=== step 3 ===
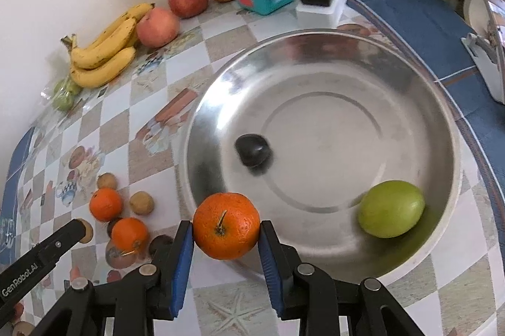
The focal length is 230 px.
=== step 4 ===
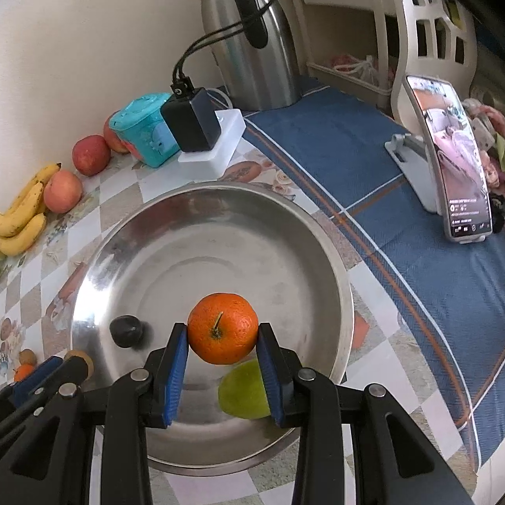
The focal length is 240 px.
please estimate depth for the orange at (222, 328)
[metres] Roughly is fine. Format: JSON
{"result_m": 0.11}
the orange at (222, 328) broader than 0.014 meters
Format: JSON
{"result": true}
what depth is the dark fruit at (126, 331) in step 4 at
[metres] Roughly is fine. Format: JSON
{"result_m": 0.18}
